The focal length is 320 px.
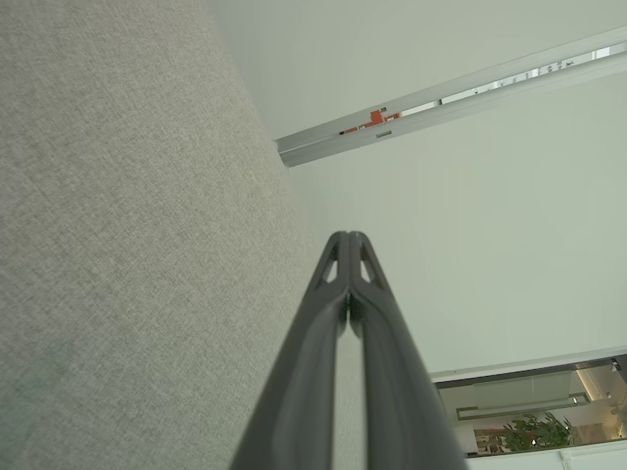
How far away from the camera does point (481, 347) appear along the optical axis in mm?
1063

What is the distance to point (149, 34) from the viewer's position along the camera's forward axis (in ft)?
0.77

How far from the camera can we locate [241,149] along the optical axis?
318mm

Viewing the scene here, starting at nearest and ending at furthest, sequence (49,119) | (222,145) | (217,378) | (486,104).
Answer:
1. (49,119)
2. (217,378)
3. (222,145)
4. (486,104)

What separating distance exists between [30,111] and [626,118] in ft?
3.04

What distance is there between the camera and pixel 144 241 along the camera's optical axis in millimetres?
193

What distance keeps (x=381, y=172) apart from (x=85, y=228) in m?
0.67

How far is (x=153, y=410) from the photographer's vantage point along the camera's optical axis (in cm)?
17.7

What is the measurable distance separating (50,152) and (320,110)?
606 mm

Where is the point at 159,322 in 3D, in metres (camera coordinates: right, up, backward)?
(-0.088, -0.050, -0.191)

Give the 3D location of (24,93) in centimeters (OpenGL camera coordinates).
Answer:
(-13.4, 6.6, -14.9)

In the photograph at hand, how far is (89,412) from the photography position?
0.493 ft

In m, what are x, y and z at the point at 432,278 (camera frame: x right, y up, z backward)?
(0.347, -0.127, -0.918)

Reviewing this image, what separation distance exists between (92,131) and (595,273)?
1.13m

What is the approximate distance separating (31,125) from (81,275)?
7.3cm

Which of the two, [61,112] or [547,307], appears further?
[547,307]

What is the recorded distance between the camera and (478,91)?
2.049 ft

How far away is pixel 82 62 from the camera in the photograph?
180 millimetres

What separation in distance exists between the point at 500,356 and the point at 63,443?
4.115 feet

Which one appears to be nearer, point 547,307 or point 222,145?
point 222,145

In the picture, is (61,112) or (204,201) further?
(204,201)

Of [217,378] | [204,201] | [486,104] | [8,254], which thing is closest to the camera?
[8,254]

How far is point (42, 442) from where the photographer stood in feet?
0.44
